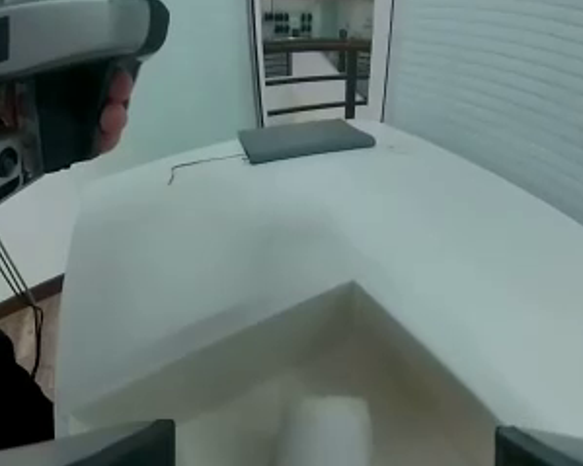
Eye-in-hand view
Prompt: What's the 3D distance the box @ (252, 383) to the spot at pixel (484, 53)? (in cm) Return JSON.
Response: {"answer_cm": 57.2}

Prompt: Is the spot at pixel (349, 45) further away from the camera than the box @ (252, 383)? Return JSON.
Response: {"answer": true}

Prompt: From the camera's point of view, which is nearer: the spot at pixel (455, 453) or the spot at pixel (166, 143)? Return JSON.
Response: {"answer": "spot at pixel (455, 453)"}

